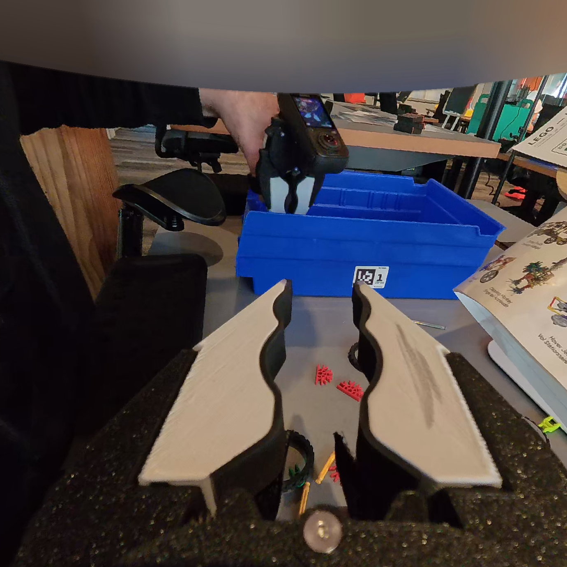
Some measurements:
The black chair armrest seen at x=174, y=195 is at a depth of 40 cm.
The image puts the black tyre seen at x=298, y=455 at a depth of 22 cm.
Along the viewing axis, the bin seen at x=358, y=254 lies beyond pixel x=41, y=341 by 14 cm.
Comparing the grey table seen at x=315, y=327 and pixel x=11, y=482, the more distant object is the grey table seen at x=315, y=327.
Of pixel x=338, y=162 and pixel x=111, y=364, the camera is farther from pixel x=338, y=162.
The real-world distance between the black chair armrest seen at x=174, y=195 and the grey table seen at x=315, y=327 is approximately 22 cm.
